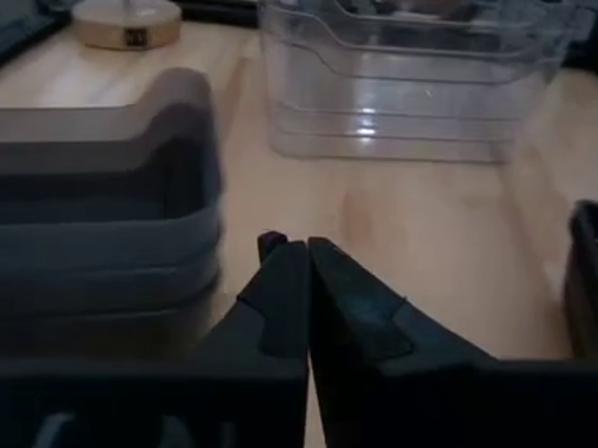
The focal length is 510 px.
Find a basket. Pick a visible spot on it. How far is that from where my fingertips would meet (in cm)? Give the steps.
Where the fingertips would meet: at (313, 267), depth ≈ 11.0 cm
Basket: at (414, 57), depth ≈ 41.0 cm
Forward = object depth - fingertip depth = 41.0 - 11.0 = 30.0 cm
Right of the fingertips ≈ 10.9 cm
Down from the fingertips ≈ -11.6 cm
Distance = sqrt(forward^2 + right^2 + down^2) = sqrt(30.0^2 + 10.9^2 + (-11.6)^2) = 34.0 cm
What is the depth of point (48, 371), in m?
0.034
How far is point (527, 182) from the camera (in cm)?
45.7
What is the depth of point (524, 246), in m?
0.382
